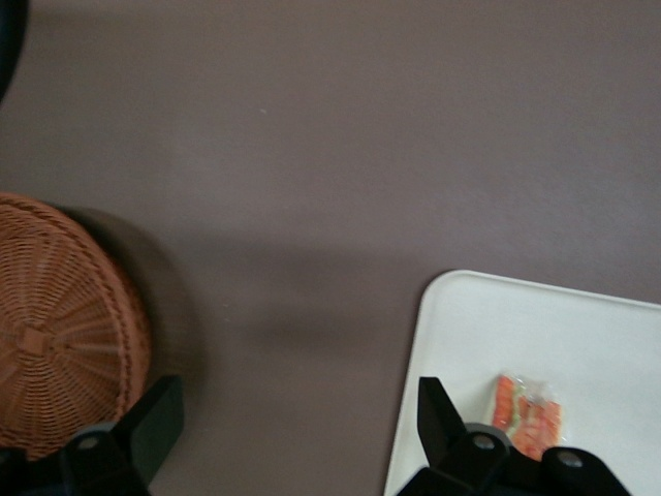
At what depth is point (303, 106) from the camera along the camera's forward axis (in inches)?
13.97

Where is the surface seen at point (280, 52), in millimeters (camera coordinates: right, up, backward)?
(-47, 179, -355)

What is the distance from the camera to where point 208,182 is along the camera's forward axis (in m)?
0.376

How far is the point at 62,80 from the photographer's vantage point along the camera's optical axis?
0.398 meters

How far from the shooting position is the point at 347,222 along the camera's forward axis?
0.355m

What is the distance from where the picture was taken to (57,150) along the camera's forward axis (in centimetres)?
40.4

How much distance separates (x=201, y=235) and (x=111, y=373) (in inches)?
6.48

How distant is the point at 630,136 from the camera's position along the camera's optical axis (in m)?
0.309

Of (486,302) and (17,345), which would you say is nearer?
(486,302)

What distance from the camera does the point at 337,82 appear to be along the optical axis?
1.141 feet

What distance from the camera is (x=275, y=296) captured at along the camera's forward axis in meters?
0.372

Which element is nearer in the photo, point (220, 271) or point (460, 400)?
point (460, 400)

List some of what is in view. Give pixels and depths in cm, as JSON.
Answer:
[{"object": "basket", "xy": [57, 330], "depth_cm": 39.4}]

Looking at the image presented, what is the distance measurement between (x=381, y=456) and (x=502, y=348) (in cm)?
14.6

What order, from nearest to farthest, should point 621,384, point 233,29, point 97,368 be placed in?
point 621,384 < point 233,29 < point 97,368

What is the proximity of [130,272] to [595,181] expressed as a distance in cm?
42.4

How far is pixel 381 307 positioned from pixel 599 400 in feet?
0.625

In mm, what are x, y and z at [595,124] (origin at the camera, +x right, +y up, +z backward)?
(206, 101, -313)
